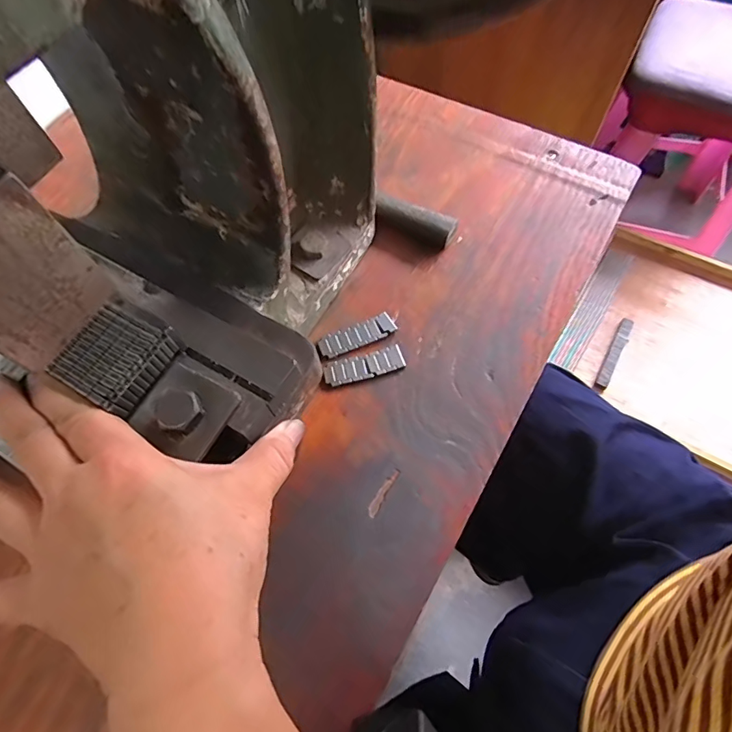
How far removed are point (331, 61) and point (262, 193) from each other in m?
0.110

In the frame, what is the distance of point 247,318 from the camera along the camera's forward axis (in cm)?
25.1

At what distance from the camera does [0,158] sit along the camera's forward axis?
140 millimetres

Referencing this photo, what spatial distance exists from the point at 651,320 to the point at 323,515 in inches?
33.73

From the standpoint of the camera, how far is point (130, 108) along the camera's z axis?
0.731 feet

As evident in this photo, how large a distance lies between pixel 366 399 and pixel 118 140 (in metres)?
0.203

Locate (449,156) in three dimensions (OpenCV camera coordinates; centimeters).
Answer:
(7.2, -17.9, 40.5)

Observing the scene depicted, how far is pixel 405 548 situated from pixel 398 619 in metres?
0.036

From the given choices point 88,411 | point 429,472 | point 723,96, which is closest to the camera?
point 88,411

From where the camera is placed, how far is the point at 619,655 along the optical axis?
0.347 m

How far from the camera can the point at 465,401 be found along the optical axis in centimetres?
30.7

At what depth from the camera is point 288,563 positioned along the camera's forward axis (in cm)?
27.1

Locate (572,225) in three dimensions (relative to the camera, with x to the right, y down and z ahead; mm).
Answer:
(161, -109, 367)

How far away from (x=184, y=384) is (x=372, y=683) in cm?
17.7

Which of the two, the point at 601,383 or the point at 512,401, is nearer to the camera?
the point at 512,401

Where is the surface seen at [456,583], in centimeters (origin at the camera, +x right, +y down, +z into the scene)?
(17.6, 42.5, 92.3)

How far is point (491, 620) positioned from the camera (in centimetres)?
87.6

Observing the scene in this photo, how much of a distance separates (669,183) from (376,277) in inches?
53.75

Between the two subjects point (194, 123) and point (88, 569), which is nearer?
point (88, 569)

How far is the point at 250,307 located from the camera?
0.832 ft

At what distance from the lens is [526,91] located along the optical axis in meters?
0.882

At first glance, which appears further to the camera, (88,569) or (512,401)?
(512,401)

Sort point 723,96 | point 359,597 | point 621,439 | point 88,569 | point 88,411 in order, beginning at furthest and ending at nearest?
point 723,96 > point 621,439 > point 359,597 > point 88,411 > point 88,569
